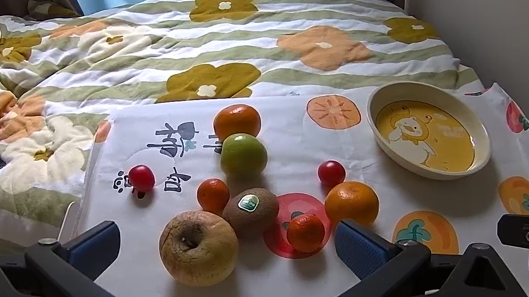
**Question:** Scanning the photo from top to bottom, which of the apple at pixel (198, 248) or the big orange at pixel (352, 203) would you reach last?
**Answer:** The apple.

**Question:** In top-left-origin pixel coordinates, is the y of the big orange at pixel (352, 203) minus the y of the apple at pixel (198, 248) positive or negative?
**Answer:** Negative.

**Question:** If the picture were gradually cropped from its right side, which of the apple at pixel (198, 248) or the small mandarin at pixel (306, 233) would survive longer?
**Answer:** The apple.

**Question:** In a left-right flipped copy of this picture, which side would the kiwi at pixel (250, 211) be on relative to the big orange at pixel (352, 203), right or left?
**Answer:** Right.

